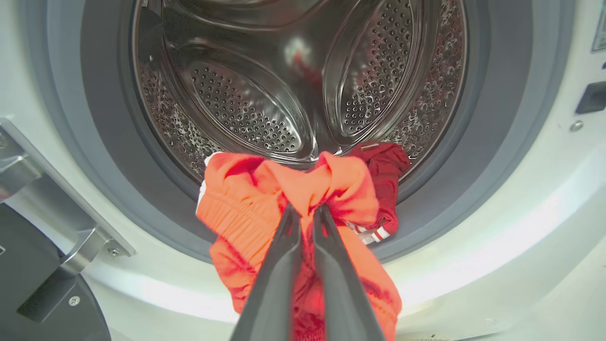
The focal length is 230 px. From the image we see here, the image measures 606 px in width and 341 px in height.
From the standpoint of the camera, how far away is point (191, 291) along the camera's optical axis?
26.6 cm

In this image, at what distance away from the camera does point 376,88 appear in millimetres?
483

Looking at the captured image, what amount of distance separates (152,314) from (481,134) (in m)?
0.38

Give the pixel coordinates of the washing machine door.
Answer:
(42, 293)

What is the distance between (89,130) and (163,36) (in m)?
0.34

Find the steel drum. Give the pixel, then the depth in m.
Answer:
(284, 94), 0.465 m

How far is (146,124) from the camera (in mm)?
215

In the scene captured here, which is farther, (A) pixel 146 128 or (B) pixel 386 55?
(B) pixel 386 55

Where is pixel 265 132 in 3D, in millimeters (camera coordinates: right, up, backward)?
(-86, 114, -520)

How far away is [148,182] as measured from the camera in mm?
190

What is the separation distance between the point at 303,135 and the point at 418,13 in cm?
31.0

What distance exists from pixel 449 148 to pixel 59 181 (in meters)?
0.33

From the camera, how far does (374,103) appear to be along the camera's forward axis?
1.646ft

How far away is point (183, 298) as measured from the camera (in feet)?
0.87

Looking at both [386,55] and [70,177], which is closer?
[70,177]

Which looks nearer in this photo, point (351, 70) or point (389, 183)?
point (389, 183)

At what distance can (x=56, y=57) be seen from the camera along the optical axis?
0.12 m

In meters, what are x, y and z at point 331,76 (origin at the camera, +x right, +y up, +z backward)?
(0.055, 0.210, -0.456)

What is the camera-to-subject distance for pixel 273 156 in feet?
1.81
